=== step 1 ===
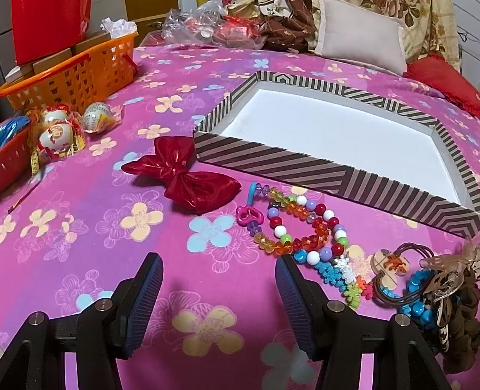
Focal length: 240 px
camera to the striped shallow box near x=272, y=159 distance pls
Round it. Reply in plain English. The scene depth at the striped shallow box near x=272, y=159 is 8 inches.
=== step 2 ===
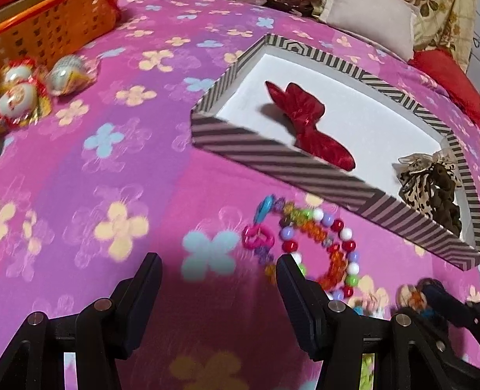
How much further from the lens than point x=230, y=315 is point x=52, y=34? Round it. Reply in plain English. Point x=52, y=34 sits deeper in the scene than point x=230, y=315, by 3 inches.
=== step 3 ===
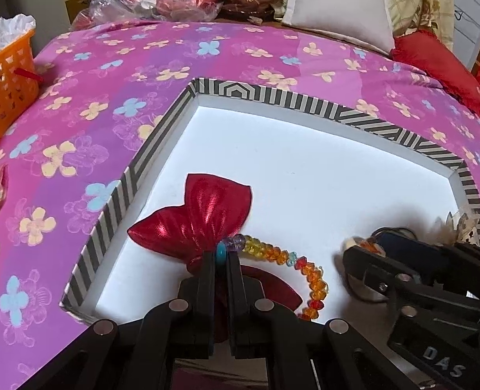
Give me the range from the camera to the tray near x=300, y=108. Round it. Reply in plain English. The range from the camera to the tray near x=300, y=108 is 9 inches.
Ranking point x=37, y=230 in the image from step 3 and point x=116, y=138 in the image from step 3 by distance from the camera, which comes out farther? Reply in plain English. Measured from the camera, the farther of point x=37, y=230 in the image from step 3 and point x=116, y=138 in the image from step 3 is point x=116, y=138 in the image from step 3.
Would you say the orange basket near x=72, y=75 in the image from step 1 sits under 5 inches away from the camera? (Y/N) N
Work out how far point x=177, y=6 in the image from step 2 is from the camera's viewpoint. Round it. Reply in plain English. The distance between the lens and point x=177, y=6 in the image from step 2 is 17 inches.
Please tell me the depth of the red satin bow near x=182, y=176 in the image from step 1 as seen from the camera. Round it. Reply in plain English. The red satin bow near x=182, y=176 in the image from step 1 lies at roughly 8 inches from the camera.
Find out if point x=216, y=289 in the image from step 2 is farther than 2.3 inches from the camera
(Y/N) Y
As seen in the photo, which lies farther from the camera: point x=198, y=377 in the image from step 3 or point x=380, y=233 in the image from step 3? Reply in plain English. Between point x=198, y=377 in the image from step 3 and point x=380, y=233 in the image from step 3, the one lying at greater depth is point x=380, y=233 in the image from step 3.
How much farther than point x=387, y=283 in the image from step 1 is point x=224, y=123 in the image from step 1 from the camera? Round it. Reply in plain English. From the viewpoint, point x=224, y=123 in the image from step 1 is farther than point x=387, y=283 in the image from step 1 by approximately 6 inches.
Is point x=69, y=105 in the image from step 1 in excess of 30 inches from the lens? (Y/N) N
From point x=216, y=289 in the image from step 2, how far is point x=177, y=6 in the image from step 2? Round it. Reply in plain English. The distance from point x=216, y=289 in the image from step 2 to point x=177, y=6 in the image from step 2 is 24 inches.
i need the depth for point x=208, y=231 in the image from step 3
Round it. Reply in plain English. From where the picture was taken, point x=208, y=231 in the image from step 3 is about 6 inches away.
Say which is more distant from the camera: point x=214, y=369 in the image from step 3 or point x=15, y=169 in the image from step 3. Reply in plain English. Of point x=214, y=369 in the image from step 3 and point x=15, y=169 in the image from step 3, the more remote from the camera is point x=15, y=169 in the image from step 3.
